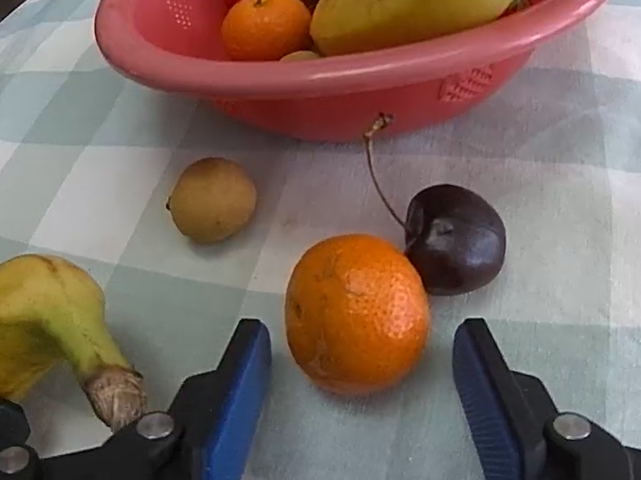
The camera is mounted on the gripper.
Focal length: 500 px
Input: To correct an aim that landed on the yellow banana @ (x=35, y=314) when the orange @ (x=354, y=302) was the target, which way in the image should it move, right or left?
Output: right
Input: Printed on a clear overhead transparency and flipped over, which side of the orange @ (x=354, y=302) would the yellow banana show up on, left or right?
Output: right
